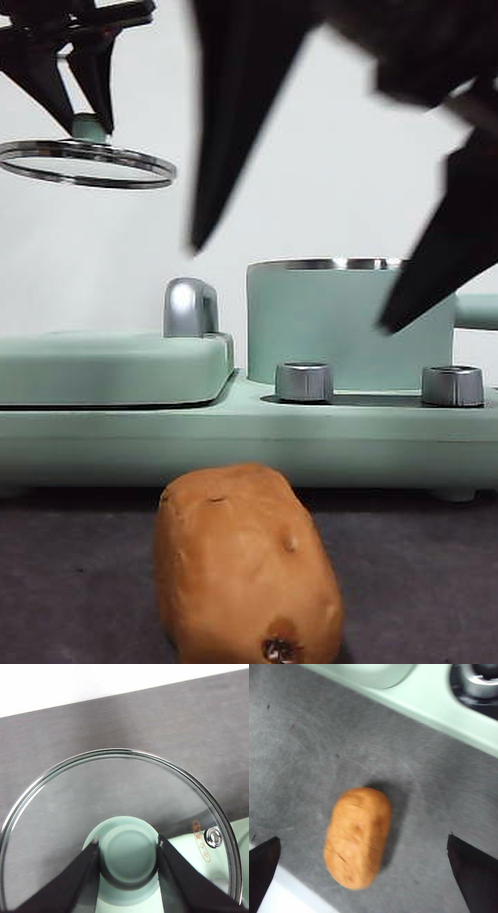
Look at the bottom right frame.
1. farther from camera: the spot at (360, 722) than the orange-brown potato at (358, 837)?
yes
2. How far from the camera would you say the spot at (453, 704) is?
17.1 cm
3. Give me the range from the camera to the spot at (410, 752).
23.2 cm
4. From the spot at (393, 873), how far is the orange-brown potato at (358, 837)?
6.8 cm
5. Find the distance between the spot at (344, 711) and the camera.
25.2 cm
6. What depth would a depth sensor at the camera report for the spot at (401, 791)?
23.3 cm
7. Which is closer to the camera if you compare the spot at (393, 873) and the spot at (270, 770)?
the spot at (393, 873)
